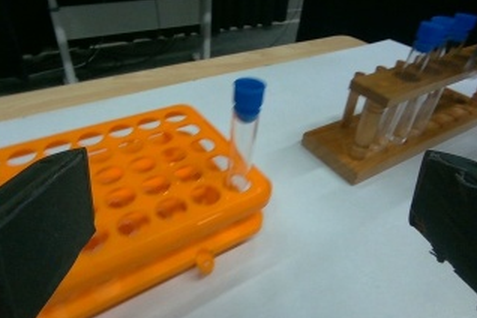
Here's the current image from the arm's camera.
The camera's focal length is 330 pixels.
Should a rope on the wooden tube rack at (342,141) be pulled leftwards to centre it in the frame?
Yes
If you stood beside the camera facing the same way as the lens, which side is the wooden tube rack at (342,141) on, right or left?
Right
